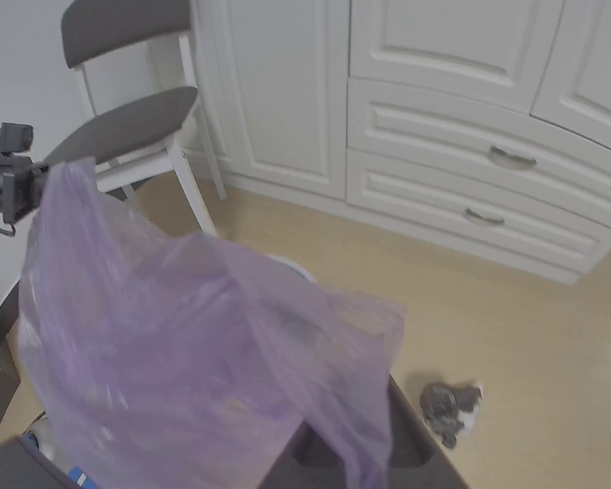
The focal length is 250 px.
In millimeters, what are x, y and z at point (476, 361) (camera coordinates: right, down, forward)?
(383, 276, 460)

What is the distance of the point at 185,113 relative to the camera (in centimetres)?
45.2

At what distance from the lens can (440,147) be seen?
49.4 centimetres

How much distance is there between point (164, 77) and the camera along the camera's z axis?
2.414ft

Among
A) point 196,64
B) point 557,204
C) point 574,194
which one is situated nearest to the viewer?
point 574,194

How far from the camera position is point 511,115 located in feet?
1.173

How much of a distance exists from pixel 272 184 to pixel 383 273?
492 millimetres

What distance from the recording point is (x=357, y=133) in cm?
58.1

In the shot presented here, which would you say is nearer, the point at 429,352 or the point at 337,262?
the point at 429,352

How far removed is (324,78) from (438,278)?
0.597 metres

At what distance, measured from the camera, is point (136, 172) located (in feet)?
1.449

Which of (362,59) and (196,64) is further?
(196,64)

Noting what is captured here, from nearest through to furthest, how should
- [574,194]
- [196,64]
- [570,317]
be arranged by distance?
1. [574,194]
2. [570,317]
3. [196,64]

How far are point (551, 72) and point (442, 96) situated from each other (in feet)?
0.746

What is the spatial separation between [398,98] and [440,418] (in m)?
0.629

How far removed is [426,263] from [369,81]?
506mm

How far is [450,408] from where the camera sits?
12.34 inches

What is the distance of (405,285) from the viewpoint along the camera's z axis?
62.9cm

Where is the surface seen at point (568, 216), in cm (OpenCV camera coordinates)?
(63.6, -6.8, 40.2)

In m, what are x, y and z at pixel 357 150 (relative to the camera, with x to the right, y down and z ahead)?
(0.130, -0.245, 0.615)

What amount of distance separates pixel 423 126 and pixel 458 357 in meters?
0.537

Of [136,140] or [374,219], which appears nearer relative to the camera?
[136,140]

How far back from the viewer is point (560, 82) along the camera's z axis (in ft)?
0.848
